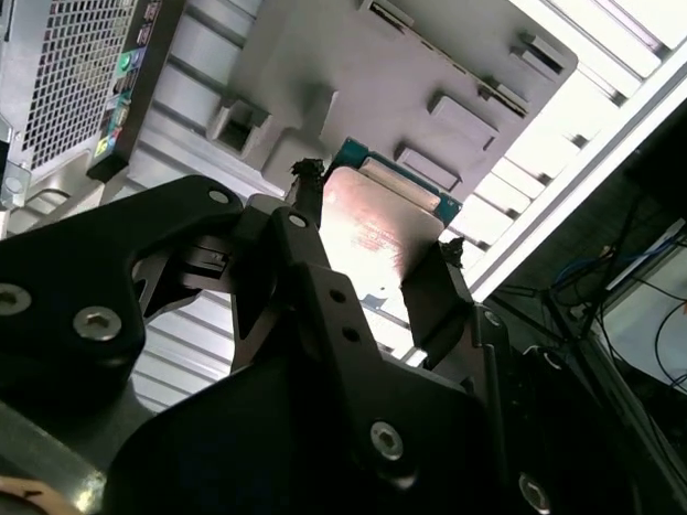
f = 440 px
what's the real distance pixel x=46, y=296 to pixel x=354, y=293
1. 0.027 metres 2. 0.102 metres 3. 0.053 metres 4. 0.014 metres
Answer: 3.
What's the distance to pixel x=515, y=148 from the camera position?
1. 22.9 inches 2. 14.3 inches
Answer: 2.
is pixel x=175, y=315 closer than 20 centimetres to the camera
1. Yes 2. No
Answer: 2.
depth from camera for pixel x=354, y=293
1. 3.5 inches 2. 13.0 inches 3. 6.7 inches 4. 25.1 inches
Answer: 1.
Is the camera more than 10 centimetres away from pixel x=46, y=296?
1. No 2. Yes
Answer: 1.
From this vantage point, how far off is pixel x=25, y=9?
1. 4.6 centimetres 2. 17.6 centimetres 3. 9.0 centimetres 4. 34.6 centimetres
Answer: 2.
